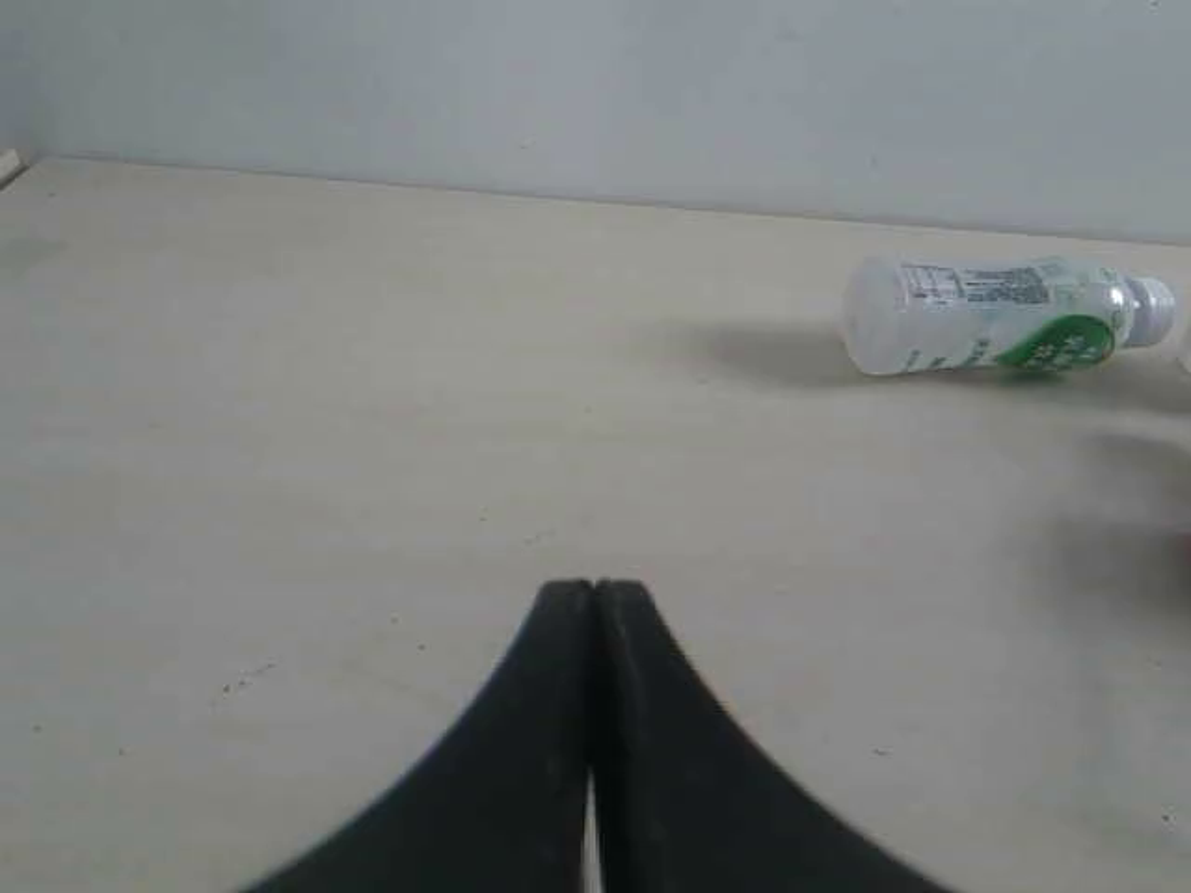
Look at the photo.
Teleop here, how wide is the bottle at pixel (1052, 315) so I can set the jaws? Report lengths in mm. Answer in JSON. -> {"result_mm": 52}
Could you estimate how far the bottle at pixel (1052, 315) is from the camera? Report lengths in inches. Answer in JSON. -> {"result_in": 18.9}
